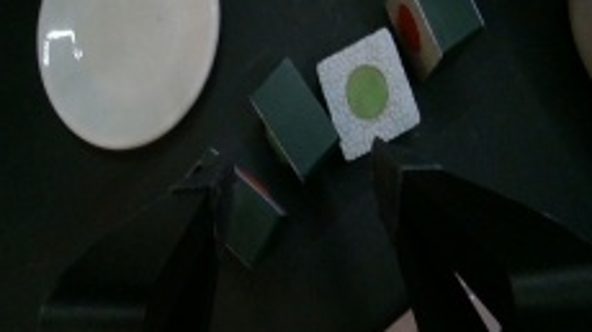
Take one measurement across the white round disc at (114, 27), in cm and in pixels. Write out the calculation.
True span ≈ 9.8 cm
Opposite edges: (38, 16), (217, 42)
Apparent span = √((217 − 38)² + (42 − 16)²) = 181 px
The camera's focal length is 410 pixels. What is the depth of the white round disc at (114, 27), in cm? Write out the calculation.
Depth = focal length × true span ÷ apparent span = 410 × 9.8 ÷ 181 = 22.2 cm
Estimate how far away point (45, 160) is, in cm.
21.0
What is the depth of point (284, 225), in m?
0.194
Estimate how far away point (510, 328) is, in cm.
7.2
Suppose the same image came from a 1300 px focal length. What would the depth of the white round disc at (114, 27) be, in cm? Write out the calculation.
Depth = focal length × true span ÷ apparent span = 1300 × 9.8 ÷ 181 = 70.4 cm
